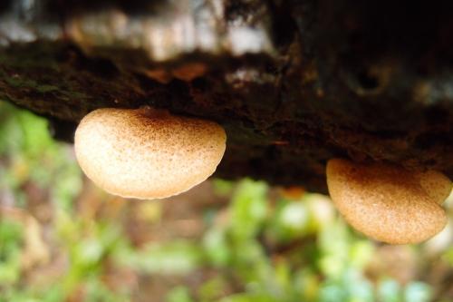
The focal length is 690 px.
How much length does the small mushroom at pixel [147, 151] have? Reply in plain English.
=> around 2.5 cm
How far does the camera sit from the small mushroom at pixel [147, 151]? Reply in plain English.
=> About 11.5 cm.
